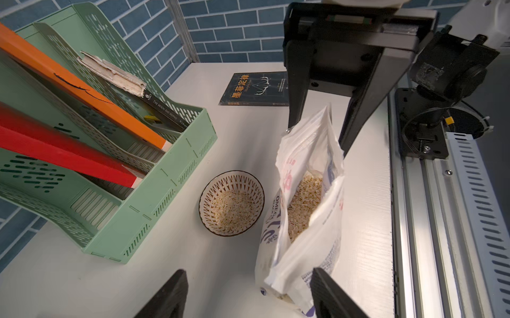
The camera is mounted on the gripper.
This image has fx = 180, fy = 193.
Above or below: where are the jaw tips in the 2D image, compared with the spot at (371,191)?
The jaw tips appear below the spot at (371,191) in the 2D image.

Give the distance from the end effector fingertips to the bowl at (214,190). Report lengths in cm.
24.3cm, roughly.

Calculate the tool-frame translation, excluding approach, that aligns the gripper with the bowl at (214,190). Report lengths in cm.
The gripper should go 6.4cm to the left and 9.1cm down.

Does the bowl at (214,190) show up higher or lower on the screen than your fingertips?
In the photo, the bowl at (214,190) appears higher than the fingertips.

